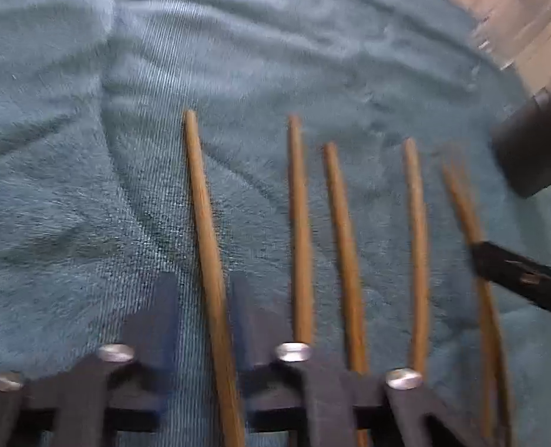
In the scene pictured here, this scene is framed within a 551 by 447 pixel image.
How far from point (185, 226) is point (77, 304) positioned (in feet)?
0.170

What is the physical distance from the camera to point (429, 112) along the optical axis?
0.258 meters

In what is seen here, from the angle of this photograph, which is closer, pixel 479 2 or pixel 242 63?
pixel 242 63

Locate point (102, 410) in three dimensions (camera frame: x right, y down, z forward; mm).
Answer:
(-31, 38, 58)

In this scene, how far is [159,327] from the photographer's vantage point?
0.089 meters

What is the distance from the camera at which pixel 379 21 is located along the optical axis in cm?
29.1

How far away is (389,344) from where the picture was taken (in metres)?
0.163

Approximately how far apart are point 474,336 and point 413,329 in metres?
0.059

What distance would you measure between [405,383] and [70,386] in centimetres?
7.5

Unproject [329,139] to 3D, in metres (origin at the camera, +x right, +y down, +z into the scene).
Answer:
(0.031, -0.046, 0.195)

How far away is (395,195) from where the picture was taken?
20.1 centimetres

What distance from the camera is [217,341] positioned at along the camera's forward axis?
126 mm

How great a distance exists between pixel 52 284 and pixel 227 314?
65mm

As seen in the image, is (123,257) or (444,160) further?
(444,160)

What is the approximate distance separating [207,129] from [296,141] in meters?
0.047

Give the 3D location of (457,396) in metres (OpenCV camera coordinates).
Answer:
(0.107, 0.098, 0.170)

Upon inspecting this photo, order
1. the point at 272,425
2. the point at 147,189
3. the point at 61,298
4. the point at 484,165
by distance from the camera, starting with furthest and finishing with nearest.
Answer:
the point at 484,165 → the point at 147,189 → the point at 61,298 → the point at 272,425

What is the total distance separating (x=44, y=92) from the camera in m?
0.131

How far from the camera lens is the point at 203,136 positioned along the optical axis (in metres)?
0.159

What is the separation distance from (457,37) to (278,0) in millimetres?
285

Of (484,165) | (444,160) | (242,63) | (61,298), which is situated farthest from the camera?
(484,165)

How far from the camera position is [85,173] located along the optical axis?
0.423 feet

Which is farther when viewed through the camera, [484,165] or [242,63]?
[484,165]
